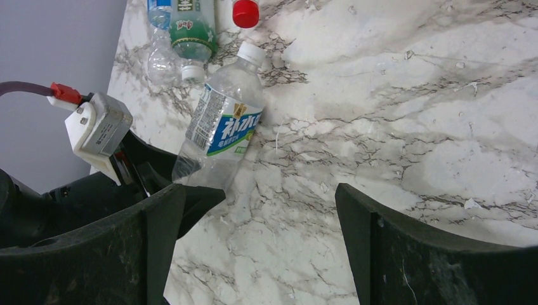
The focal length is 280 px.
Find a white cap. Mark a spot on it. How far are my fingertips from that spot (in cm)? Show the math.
Where the fingertips would meet: at (258, 188), depth ~ 14.9 cm
White cap: at (251, 53), depth ~ 28.4 cm
Forward = object depth - fingertip depth = 28.4 - 14.9 = 13.5 cm
Right of the fingertips ~ -1.3 cm
Down from the fingertips ~ -12.2 cm
Distance = sqrt(forward**2 + right**2 + down**2) = sqrt(13.5**2 + (-1.3)**2 + (-12.2)**2) = 18.2 cm
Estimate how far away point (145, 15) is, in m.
0.561
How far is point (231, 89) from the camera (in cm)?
28.6
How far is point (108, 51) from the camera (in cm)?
66.2
